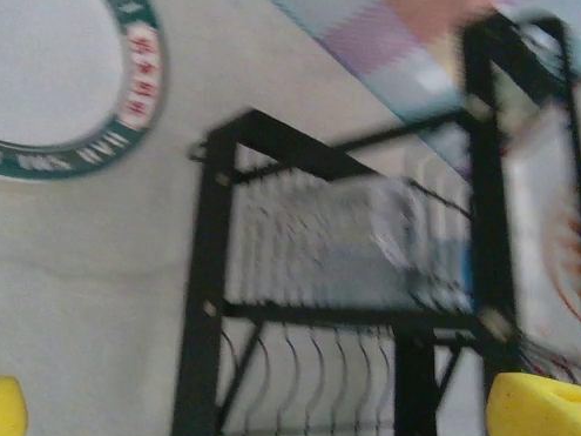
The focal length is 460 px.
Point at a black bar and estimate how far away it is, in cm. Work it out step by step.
Pixel: (416, 388)
Edge pixels: (394, 393), (437, 393)
Span in pixels = 437 - 394 = 43 px
Real span ≈ 4.4 cm
Distance = focal length · real span / span in pixels = 460 · 4.4 / 43 = 47.1 cm
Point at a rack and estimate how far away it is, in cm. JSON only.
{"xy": [358, 384], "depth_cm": 48.7}
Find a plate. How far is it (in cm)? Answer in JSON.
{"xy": [25, 65], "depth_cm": 30.3}
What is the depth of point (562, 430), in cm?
7.2
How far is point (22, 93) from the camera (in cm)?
29.8
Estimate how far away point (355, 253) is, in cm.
32.9
